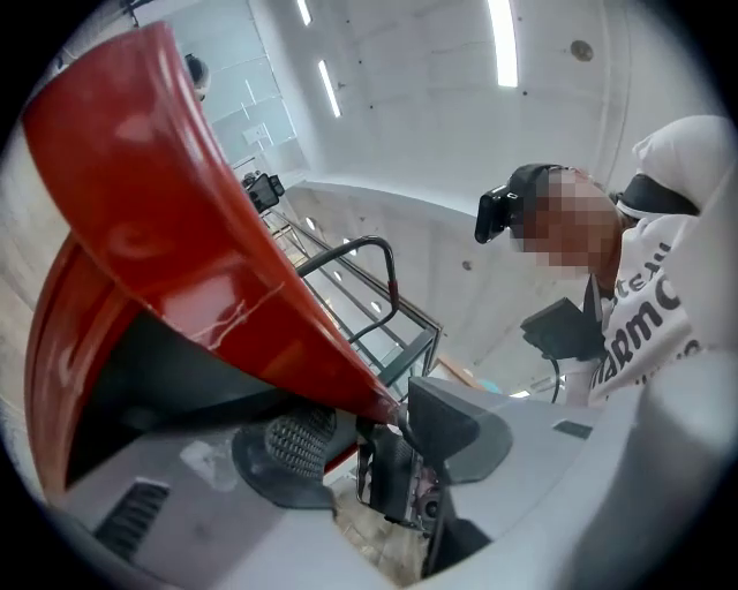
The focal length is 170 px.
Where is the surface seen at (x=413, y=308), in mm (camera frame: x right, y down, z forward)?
(258, 105, 1083)

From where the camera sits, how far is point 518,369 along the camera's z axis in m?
3.819

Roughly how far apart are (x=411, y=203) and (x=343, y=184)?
1.584 m

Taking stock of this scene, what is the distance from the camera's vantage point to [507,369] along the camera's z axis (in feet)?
13.706

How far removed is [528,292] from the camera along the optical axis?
2.568 meters

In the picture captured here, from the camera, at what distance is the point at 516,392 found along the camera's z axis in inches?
174.09

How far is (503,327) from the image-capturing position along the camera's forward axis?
3557mm

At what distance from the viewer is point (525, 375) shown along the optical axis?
3.690 meters

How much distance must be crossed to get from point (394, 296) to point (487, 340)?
4.922 meters

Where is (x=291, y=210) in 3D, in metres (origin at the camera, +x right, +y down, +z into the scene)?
(-3.315, -3.319, 6.343)

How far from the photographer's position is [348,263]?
149.3cm

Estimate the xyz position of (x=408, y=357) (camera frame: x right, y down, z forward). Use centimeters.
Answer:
(19.6, 36.1, 90.3)

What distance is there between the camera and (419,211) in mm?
2008

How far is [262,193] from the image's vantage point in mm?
2064
